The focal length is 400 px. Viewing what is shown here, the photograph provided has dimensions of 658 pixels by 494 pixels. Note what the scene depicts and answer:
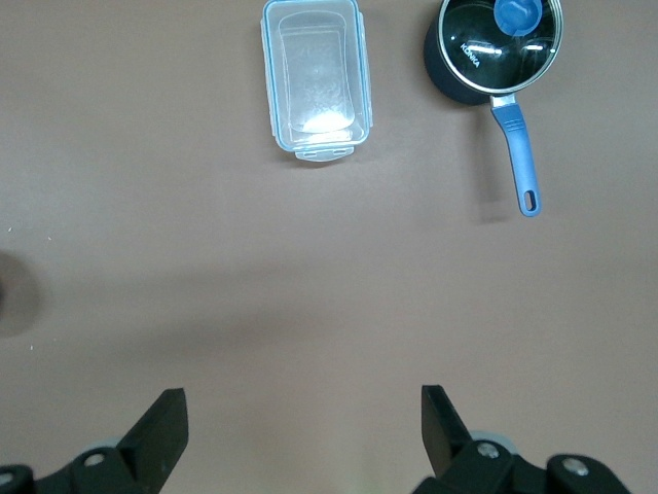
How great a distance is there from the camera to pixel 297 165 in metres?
0.617

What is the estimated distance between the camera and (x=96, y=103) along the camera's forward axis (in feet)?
1.936

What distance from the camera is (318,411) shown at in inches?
25.91

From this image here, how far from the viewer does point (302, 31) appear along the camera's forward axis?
551 millimetres

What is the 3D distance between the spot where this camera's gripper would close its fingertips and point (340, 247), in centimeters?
47.4

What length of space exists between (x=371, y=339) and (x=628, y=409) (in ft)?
1.555

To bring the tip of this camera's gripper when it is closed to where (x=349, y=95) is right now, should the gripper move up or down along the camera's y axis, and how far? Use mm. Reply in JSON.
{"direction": "up", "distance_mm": 274}

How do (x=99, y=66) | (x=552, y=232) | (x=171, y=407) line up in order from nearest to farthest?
(x=171, y=407) < (x=99, y=66) < (x=552, y=232)

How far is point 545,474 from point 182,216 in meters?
0.598

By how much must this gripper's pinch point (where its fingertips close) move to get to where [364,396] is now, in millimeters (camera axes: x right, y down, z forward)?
(65, 186, 496)

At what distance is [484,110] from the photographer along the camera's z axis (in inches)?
24.52

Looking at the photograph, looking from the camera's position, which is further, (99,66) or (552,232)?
(552,232)

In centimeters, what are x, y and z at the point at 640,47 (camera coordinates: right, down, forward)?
(48.7, -31.7, 62.4)

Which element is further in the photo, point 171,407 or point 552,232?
point 552,232

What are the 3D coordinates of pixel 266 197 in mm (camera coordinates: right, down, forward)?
(-101, -80, 619)

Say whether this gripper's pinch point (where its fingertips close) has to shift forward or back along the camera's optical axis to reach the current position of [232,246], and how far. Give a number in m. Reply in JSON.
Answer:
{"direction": "forward", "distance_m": 0.460}

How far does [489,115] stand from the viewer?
62.5cm

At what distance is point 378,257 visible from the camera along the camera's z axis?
63.8 centimetres

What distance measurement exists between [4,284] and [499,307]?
78.7 cm

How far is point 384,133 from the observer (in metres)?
0.619

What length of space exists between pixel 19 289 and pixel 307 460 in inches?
21.10

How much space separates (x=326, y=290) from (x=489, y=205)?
0.974 feet

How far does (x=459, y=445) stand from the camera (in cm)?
11.3

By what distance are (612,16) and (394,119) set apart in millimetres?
377

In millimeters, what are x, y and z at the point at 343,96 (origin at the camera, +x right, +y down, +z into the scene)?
(17, -213, 556)

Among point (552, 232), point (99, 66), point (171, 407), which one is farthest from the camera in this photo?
point (552, 232)
